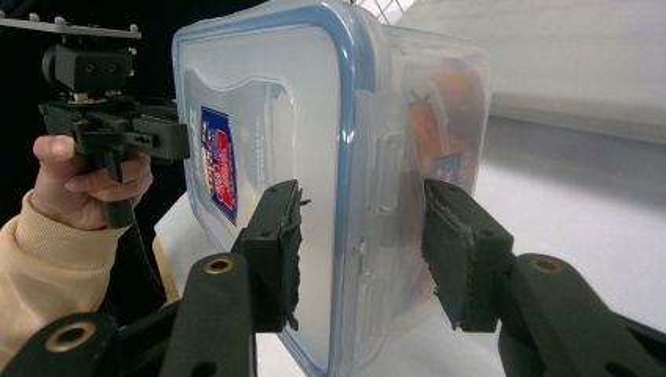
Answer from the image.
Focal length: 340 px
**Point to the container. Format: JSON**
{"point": [259, 95]}

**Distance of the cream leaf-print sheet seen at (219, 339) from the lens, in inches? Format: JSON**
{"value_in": null}

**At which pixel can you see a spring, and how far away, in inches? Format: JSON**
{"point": null, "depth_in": null}

